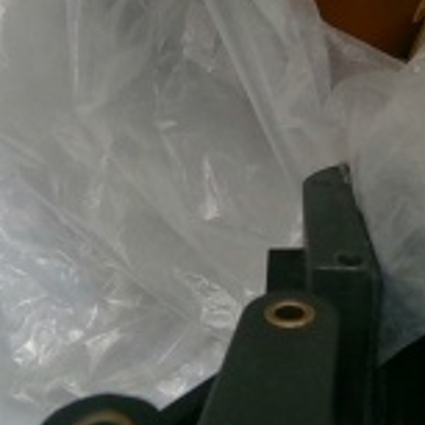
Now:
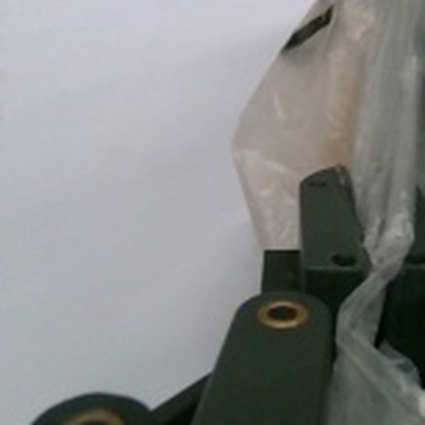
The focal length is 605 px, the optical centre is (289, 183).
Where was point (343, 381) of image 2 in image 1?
moved
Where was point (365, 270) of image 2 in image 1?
on the gripper
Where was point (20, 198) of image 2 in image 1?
out of view
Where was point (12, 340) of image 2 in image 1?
out of view
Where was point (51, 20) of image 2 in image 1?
out of view
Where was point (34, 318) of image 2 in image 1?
out of view
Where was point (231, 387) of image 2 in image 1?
on the gripper
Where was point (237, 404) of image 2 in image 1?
on the gripper
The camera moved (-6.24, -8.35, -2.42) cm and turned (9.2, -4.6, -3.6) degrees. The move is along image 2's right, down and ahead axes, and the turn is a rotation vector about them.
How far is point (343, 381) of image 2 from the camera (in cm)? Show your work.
Same point in image 1: it moved, so can't triangulate
Depth: about 7.5 cm
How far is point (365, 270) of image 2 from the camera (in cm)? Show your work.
Same point in image 1: it moves with the camera, so can't triangulate
Depth: about 8.1 cm
